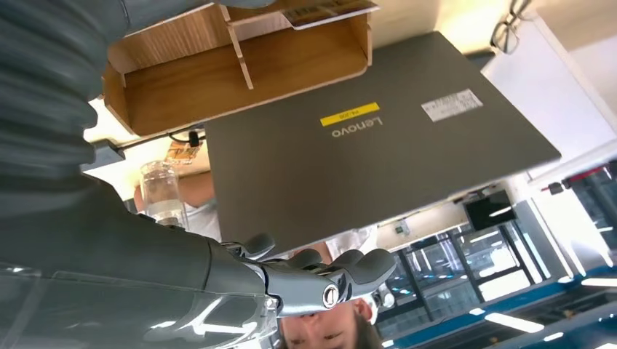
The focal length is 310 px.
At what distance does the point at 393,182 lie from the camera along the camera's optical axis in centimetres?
33.7

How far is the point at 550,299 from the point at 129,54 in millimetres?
6004

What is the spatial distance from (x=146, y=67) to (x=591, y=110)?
0.593 meters

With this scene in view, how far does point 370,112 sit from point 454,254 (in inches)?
201.66

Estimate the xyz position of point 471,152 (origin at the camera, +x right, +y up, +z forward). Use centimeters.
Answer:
(18.2, 2.9, 34.5)

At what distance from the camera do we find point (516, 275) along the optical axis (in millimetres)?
4640

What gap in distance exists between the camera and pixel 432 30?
0.470m

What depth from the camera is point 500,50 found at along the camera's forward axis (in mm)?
549

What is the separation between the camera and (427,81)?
0.412 metres

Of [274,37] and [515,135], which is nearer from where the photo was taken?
[274,37]

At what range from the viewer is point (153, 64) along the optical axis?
26.3cm

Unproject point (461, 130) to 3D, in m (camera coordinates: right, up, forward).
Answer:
(0.179, 0.056, 0.363)

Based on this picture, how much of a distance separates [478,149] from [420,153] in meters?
0.063

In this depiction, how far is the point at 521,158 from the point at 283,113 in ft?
0.917

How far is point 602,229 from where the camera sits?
4501 mm

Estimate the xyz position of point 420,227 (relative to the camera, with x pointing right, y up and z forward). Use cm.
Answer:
(116.6, -50.9, 322.4)

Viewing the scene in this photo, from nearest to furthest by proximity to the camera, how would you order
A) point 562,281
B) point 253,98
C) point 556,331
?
point 253,98, point 556,331, point 562,281

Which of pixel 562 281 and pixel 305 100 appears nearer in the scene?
pixel 305 100

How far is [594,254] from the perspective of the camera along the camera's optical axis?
4438 millimetres

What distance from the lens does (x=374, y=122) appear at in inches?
15.16

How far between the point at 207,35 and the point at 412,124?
0.808 feet

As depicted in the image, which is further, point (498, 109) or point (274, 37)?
point (498, 109)

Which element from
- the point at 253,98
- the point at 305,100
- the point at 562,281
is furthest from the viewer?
the point at 562,281
